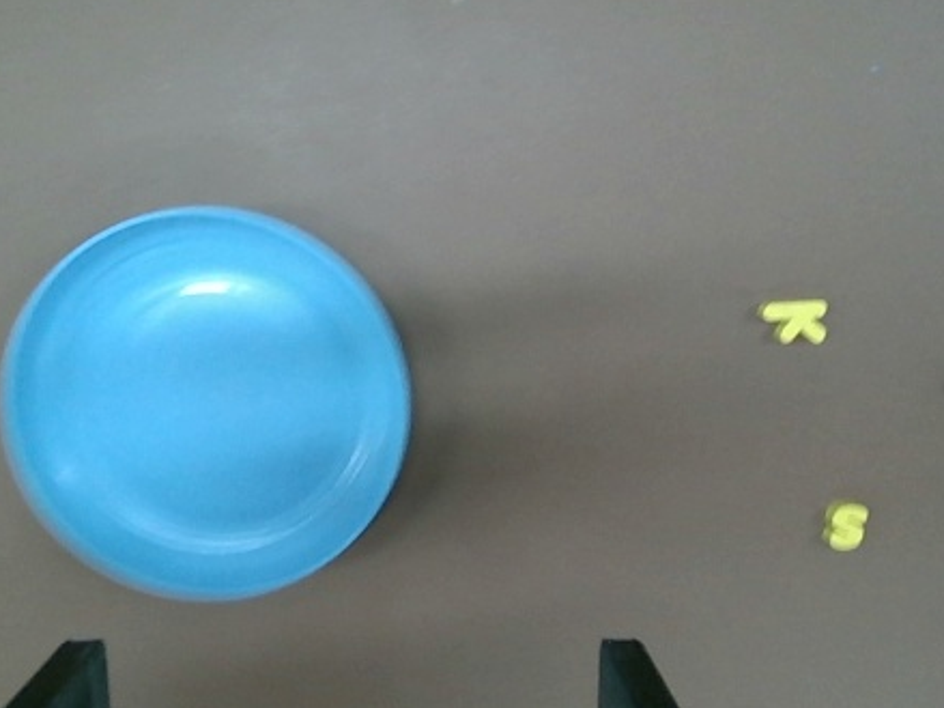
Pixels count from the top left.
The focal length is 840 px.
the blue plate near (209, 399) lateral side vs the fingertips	Left.
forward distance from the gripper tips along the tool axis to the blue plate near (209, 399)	26 cm.
